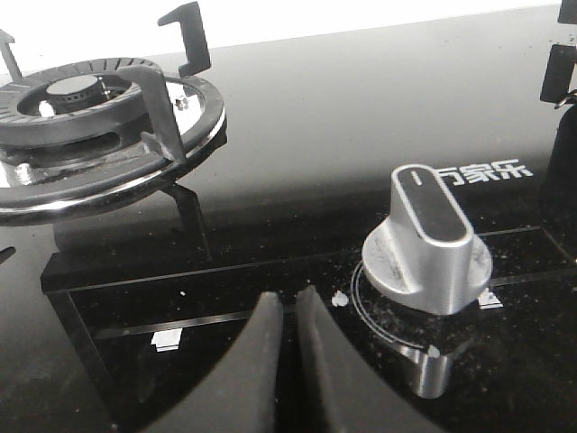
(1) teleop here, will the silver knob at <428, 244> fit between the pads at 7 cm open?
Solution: Yep.
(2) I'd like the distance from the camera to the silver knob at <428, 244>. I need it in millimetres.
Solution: 126 mm.
